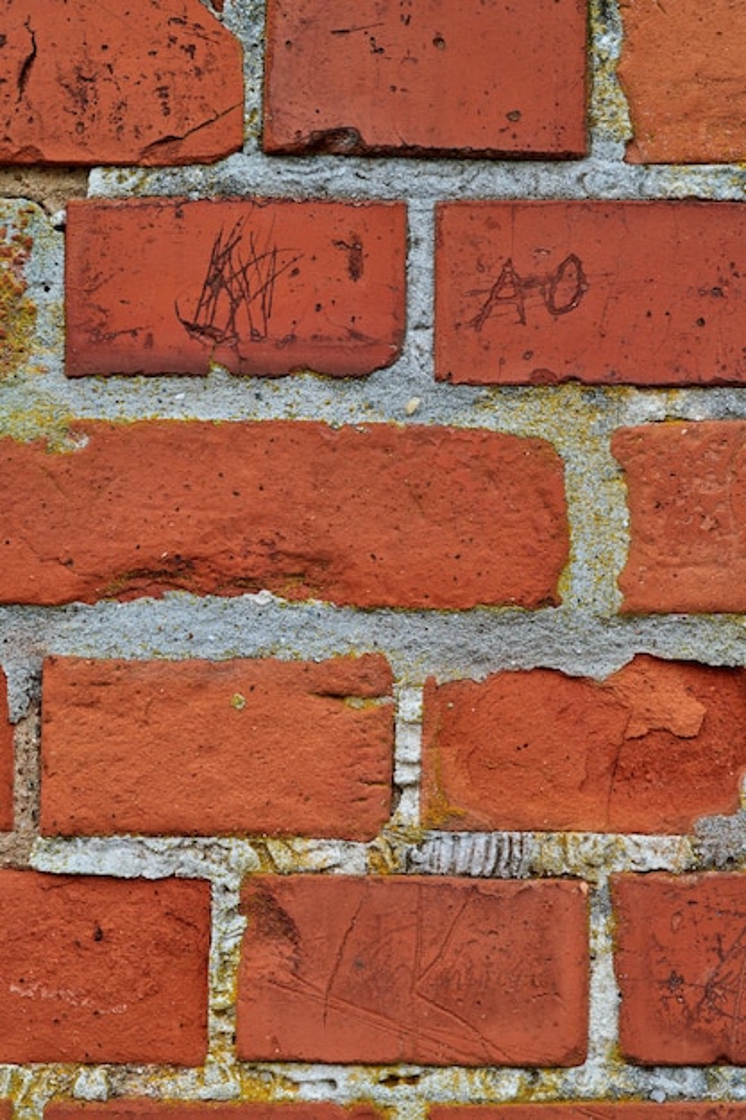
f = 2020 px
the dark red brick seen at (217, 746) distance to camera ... 64 centimetres
